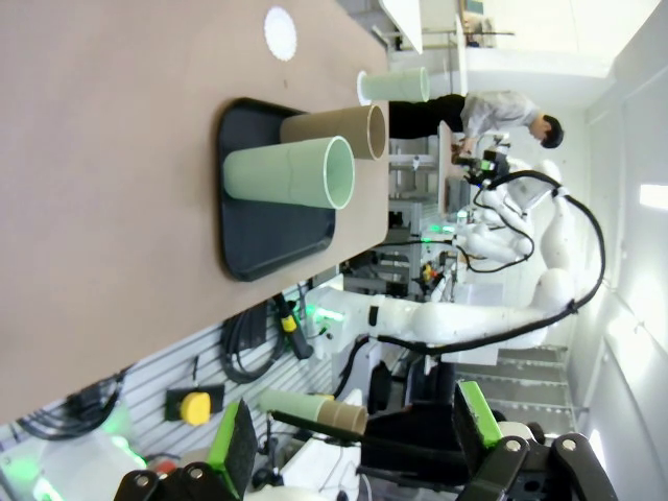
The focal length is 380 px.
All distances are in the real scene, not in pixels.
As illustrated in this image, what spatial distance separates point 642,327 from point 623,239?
3.662 feet

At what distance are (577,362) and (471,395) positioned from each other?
526.5 centimetres

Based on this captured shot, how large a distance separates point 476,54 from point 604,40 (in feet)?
5.872

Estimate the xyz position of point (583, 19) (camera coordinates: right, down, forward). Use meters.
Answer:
(2.984, -2.840, 3.155)

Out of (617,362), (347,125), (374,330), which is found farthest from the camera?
(617,362)

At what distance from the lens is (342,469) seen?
119.7 centimetres

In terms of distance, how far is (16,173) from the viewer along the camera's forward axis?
0.775 ft

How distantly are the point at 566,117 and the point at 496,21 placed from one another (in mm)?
1681

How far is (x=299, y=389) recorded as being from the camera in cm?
103.0

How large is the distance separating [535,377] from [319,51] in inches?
192.11

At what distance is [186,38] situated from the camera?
38.8 centimetres

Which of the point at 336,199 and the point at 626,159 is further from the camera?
the point at 626,159

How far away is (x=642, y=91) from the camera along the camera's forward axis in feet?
7.608

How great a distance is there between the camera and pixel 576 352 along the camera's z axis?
4.242 meters

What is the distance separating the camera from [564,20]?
328.6cm

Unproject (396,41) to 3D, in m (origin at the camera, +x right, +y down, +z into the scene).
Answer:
(0.674, -2.335, 3.620)

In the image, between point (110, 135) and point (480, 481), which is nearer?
point (480, 481)

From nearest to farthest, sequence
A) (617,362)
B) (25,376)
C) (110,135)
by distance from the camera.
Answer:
1. (25,376)
2. (110,135)
3. (617,362)

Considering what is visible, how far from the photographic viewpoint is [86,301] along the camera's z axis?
31.7 cm

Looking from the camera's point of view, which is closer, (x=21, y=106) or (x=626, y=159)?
(x=21, y=106)

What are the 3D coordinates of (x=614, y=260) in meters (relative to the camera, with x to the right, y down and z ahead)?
(3.008, 0.031, 3.299)

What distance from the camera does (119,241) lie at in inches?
13.83

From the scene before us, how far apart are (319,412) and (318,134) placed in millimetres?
587
